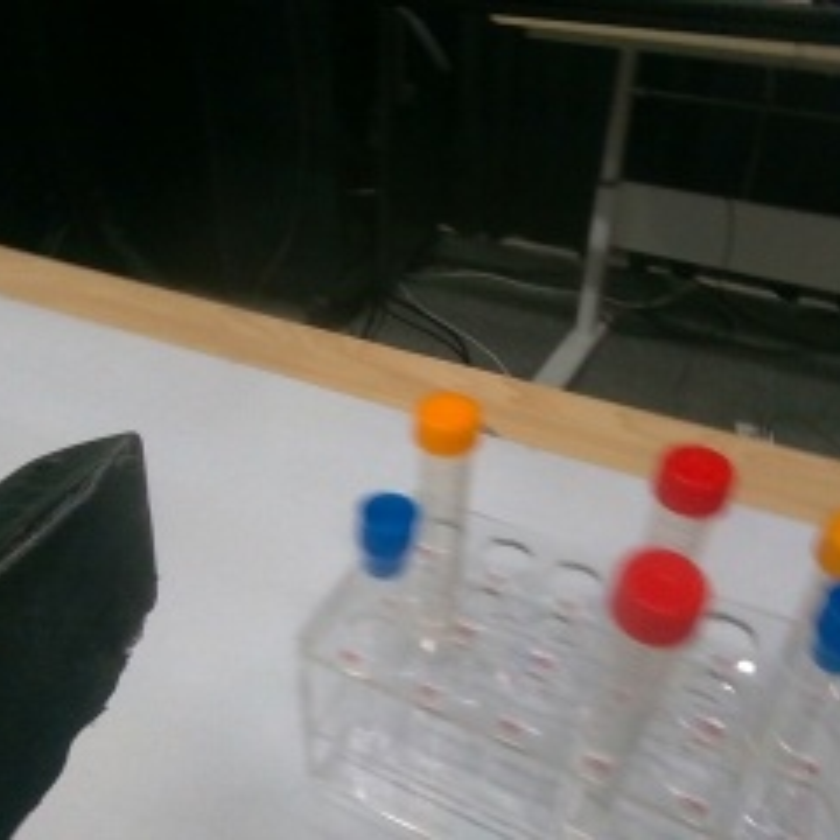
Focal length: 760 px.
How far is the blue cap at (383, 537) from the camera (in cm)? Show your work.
Physical span: about 2.2 cm
Opposite edges: (376, 576), (392, 494)
Span in the image = sqrt((392 - 376)^2 + (576 - 494)^2) = 84 px
Distance from the camera = focal length * physical span / span in the image = 760 * 2.2 / 84 = 19.9 cm
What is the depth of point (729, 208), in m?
1.576
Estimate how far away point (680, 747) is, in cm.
20.1
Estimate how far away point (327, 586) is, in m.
0.333
